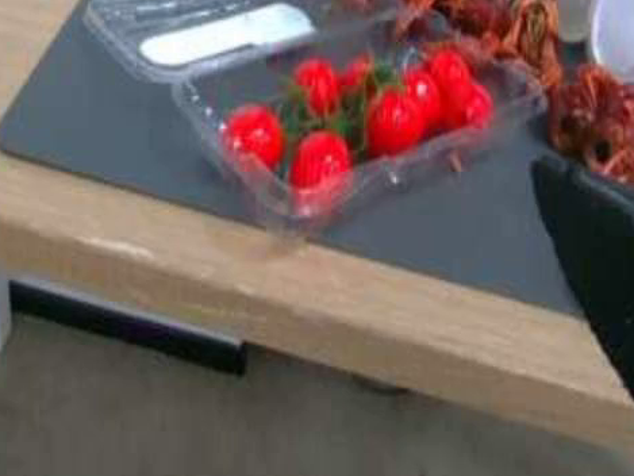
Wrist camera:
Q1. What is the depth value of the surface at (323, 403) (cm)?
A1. about 119.8 centimeters

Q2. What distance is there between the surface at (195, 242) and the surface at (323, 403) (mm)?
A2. about 947 millimeters

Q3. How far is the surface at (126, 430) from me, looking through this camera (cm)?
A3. about 104.6 centimeters

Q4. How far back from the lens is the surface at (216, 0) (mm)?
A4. about 421 millimeters

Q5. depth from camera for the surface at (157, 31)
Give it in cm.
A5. about 37.9 centimeters

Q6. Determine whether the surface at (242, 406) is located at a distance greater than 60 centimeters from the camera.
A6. yep

